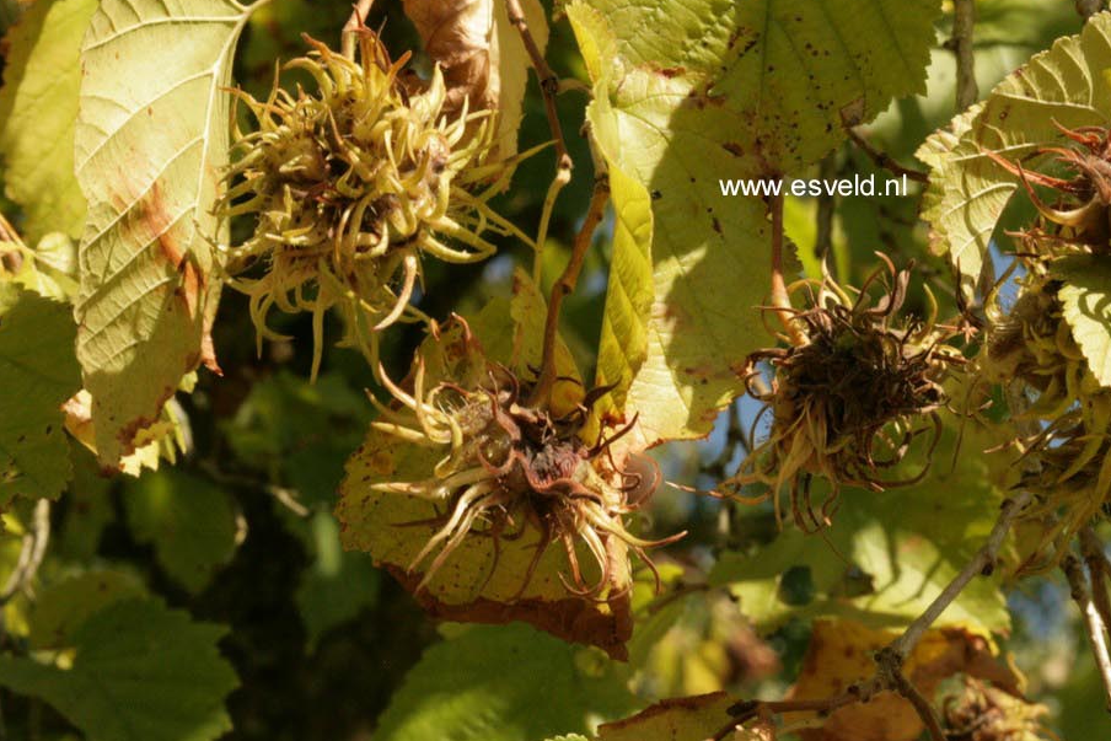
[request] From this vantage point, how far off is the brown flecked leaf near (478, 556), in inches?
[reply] approx. 16.7 inches
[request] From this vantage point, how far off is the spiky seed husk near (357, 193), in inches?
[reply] approx. 15.6 inches
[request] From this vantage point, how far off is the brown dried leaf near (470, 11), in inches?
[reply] approx. 16.3 inches
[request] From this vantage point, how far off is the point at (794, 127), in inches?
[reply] approx. 16.7 inches
